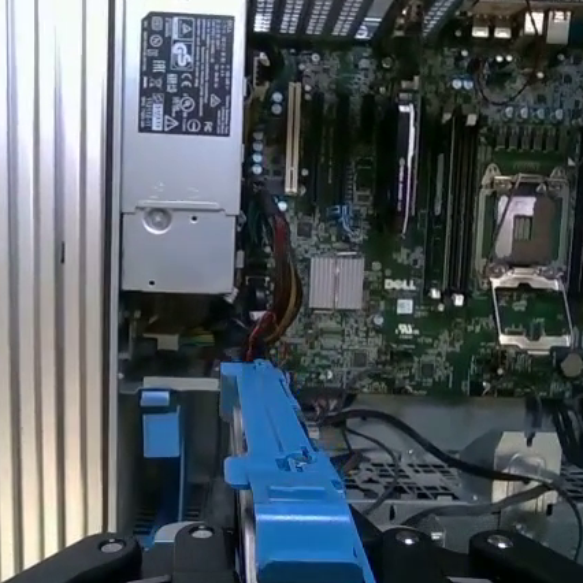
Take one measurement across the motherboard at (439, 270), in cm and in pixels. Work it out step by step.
Physical size ≈ 28.8 cm
Edge pixels: (436, 393), (445, 43)
Size in the image = √((445 − 436)² + (393 − 43)²) = 350 px
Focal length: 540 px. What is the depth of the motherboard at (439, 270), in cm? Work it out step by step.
Depth = focal length × physical size / size in the image = 540 × 28.8 / 350 = 44.4 cm
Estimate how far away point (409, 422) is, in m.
0.478
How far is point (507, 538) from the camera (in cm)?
10.9
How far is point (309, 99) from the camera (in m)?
0.436
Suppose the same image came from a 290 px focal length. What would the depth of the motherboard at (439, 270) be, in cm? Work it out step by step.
Depth = focal length × physical size / size in the image = 290 × 28.8 / 350 = 23.9 cm
